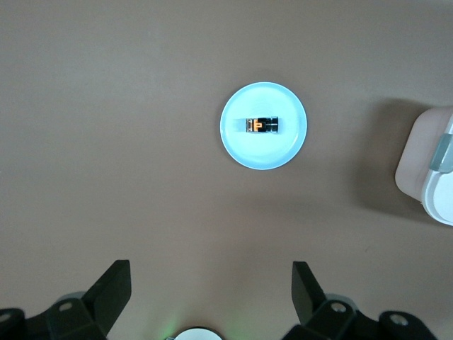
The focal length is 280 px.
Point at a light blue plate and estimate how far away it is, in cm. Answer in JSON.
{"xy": [260, 151], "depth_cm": 60.9}
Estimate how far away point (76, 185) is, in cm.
62.8
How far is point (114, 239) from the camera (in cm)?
65.6
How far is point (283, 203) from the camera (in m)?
0.637
